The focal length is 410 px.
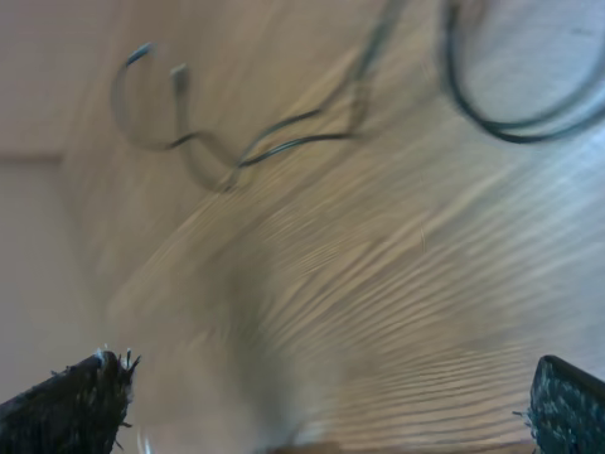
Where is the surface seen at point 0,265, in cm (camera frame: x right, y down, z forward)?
(-65.0, 8.3, 93.3)

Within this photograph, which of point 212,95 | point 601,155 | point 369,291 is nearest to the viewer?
point 601,155

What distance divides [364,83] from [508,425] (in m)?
0.308

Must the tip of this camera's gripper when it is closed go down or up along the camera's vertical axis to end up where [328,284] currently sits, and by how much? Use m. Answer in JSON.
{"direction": "down", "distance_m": 0.026}

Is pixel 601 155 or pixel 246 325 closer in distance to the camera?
pixel 601 155

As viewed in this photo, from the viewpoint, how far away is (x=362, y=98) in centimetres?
36.3

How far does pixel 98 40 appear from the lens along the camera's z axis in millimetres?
746

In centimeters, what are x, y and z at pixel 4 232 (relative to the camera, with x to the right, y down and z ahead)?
(-66.4, 1.2, 96.4)

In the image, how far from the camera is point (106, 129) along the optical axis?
31.58 inches

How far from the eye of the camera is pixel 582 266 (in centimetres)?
25.5

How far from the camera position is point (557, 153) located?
0.840ft

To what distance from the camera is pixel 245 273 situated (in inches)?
21.24

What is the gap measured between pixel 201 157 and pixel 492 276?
41.6 centimetres

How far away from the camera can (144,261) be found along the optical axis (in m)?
0.773

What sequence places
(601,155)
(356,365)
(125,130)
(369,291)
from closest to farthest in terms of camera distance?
(601,155) → (369,291) → (356,365) → (125,130)

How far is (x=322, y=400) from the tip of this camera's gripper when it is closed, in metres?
0.411

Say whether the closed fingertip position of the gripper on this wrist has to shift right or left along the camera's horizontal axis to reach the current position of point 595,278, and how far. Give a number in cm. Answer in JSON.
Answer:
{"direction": "right", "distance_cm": 18.4}

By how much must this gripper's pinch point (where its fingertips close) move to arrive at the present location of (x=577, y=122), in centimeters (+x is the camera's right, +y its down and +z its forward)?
(16.8, -10.1, 15.0)

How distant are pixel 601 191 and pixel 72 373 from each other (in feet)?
0.939

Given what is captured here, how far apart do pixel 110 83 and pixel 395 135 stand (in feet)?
2.032

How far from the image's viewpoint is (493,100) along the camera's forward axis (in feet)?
0.921

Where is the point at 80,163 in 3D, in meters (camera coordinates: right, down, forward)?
(-0.490, -0.141, 0.941)

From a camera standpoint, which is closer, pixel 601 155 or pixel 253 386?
pixel 601 155

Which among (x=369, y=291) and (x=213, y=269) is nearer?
(x=369, y=291)

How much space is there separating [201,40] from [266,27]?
131 millimetres

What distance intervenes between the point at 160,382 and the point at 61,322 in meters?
0.310

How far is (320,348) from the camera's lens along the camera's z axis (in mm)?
458
